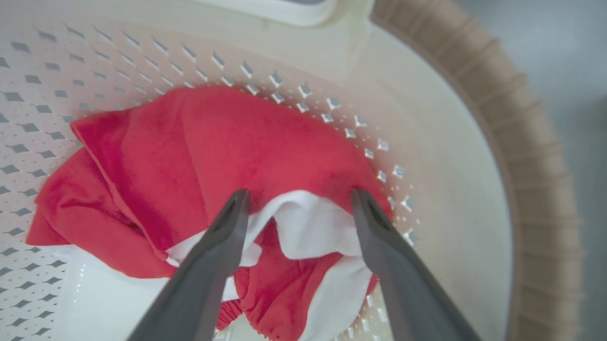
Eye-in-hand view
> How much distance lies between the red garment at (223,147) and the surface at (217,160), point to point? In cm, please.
Somewhere around 0.7 centimetres.
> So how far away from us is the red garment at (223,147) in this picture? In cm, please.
13.0 centimetres.
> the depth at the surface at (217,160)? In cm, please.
13.1 centimetres, roughly.
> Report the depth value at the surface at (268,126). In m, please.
It's about 0.123 metres away.
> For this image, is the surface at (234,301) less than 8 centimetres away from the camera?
No.
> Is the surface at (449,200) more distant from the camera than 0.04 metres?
Yes.
